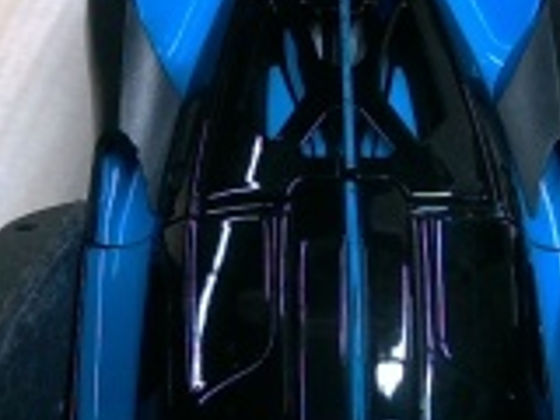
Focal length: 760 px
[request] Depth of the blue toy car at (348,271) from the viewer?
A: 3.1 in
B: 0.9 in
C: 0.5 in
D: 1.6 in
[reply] A
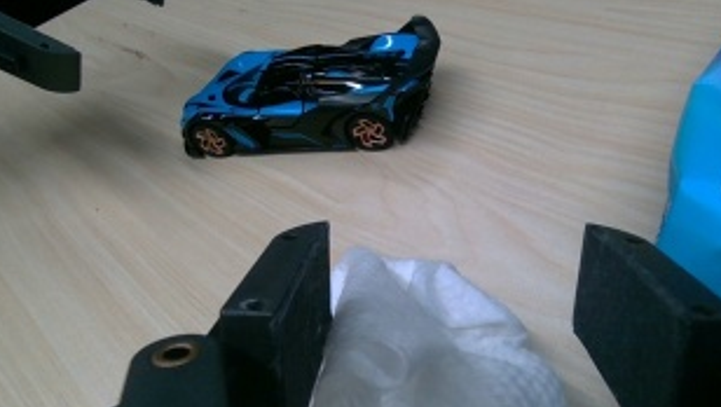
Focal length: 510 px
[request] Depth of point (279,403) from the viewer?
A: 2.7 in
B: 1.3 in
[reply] A
